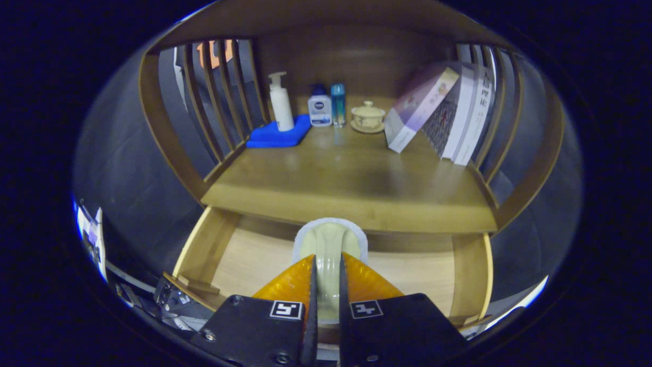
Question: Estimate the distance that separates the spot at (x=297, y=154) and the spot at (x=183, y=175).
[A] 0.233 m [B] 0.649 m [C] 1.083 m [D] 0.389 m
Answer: A

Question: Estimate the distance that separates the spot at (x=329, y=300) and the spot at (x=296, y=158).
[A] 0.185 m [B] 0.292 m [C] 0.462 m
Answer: B

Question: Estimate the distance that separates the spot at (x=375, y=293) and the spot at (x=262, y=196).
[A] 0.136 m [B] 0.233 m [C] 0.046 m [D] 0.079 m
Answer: B

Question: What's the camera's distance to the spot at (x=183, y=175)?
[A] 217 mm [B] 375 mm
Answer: A

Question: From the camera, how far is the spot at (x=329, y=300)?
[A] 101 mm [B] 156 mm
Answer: A

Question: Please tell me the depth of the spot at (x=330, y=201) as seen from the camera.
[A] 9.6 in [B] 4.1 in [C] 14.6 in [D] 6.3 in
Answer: A

